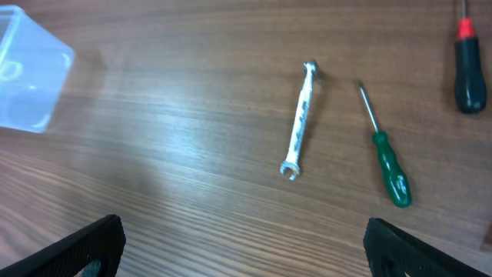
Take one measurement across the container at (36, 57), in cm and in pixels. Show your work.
True size ≈ 17.4 cm
Opposite edges: (37, 24), (37, 132)
Apparent size = 132 − 24 = 108 px
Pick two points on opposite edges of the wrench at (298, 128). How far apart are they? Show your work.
True size ≈ 11.9 cm
Opposite edges: (290, 170), (311, 61)
Apparent size = √((311 − 290)² + (170 − 61)²) = 111 px
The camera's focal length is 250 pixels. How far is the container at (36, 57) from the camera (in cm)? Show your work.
Distance = focal length × true size / apparent size = 250 × 17.4 / 108 = 40.3 cm
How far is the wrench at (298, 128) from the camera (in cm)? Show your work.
Distance = focal length × true size / apparent size = 250 × 11.9 / 111 = 26.8 cm
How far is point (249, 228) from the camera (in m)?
0.274
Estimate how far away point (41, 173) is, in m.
0.398
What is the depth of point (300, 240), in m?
0.254
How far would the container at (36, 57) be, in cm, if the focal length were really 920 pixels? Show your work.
Distance = focal length × true size / apparent size = 920 × 17.4 / 108 = 148.2 cm
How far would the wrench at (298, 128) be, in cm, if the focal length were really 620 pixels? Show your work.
Distance = focal length × true size / apparent size = 620 × 11.9 / 111 = 66.5 cm
